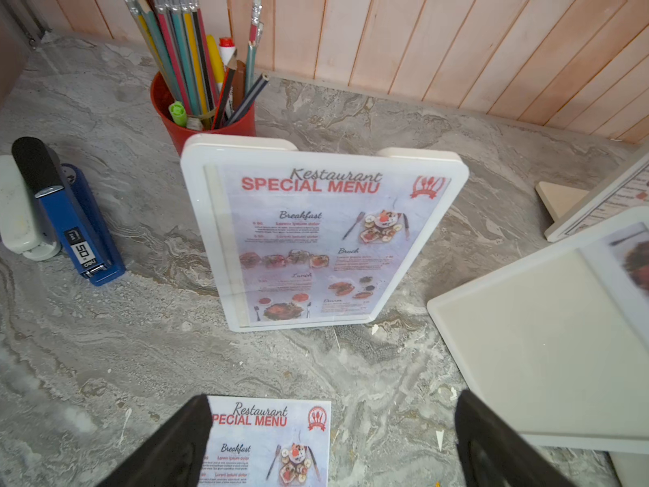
Which one is more in the foreground, the surface at <553, 113> or the surface at <594, 436>?
Options: the surface at <594, 436> | the surface at <553, 113>
Answer: the surface at <594, 436>
Distance of the surface at <79, 462> from the lens?
Options: 5.4 inches | 9.6 inches
Answer: 9.6 inches
Let me know the depth of the surface at <484, 348>.
Options: 23.8 inches | 48.7 inches | 11.6 inches
Answer: 11.6 inches
Is the camera closer to the surface at <648, 364> than to the surface at <523, 358>?
Options: No | Yes
Answer: Yes
What distance is the surface at <65, 274> from the camera at?
Options: 3.9 inches | 6.8 inches | 11.7 inches
Answer: 11.7 inches
If you measured straight from the surface at <523, 358> to the surface at <484, 348> with a ruler, what would you get?
Options: 2.2 inches | 1.5 inches
Answer: 1.5 inches
